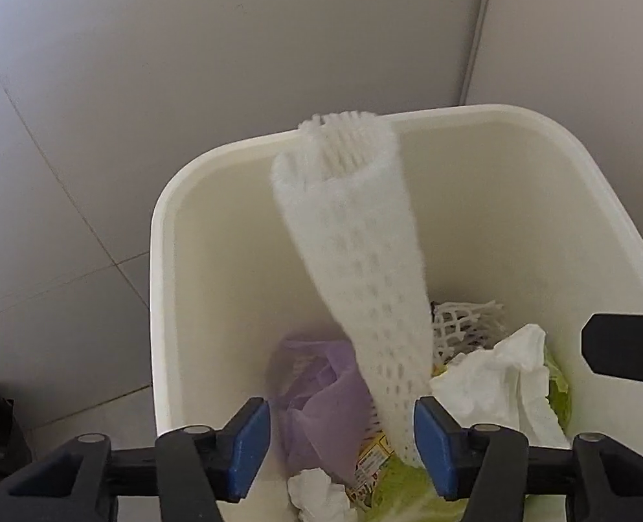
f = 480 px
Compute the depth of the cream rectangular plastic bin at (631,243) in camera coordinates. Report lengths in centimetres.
18.6

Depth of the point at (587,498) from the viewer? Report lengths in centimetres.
6.2

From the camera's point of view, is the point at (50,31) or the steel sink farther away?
not found

